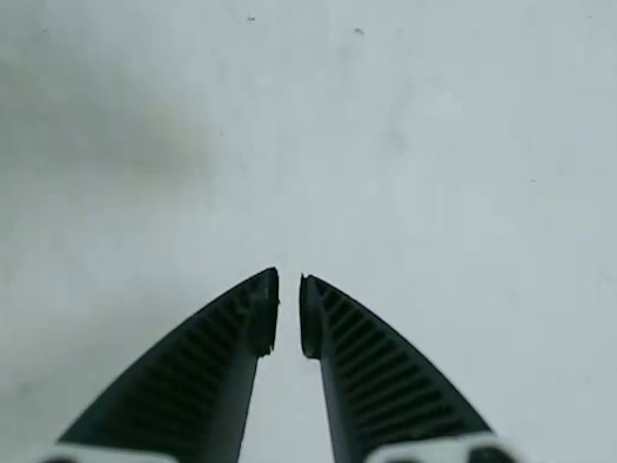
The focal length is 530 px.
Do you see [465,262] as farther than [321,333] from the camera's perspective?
Yes

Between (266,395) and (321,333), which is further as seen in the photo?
(266,395)

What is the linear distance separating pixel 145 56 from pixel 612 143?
159 mm

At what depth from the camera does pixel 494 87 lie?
0.562ft

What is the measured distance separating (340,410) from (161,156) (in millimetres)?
95

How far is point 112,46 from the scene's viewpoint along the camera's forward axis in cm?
14.5

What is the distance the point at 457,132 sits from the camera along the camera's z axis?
6.79 inches

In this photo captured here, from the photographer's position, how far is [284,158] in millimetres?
162

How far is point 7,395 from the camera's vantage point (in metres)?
0.164

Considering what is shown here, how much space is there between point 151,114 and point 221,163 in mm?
24

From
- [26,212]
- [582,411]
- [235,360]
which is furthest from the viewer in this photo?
[582,411]

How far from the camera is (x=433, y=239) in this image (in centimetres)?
18.1

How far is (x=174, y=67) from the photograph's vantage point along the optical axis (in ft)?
0.491

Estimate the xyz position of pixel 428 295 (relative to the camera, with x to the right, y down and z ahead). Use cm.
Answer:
(4.2, 2.3, 18.6)

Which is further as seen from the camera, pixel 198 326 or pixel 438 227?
pixel 438 227

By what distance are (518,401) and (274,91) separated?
0.152 meters

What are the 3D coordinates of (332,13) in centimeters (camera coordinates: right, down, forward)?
(0.7, -6.3, 15.4)

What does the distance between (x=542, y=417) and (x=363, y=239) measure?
0.113 metres

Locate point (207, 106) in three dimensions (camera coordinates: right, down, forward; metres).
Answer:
(-0.029, -0.036, 0.154)

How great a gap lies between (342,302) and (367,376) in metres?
0.026

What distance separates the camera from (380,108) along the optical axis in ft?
0.540

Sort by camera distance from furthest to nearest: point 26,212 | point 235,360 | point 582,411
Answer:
point 582,411, point 26,212, point 235,360

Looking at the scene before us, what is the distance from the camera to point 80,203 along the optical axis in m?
0.154
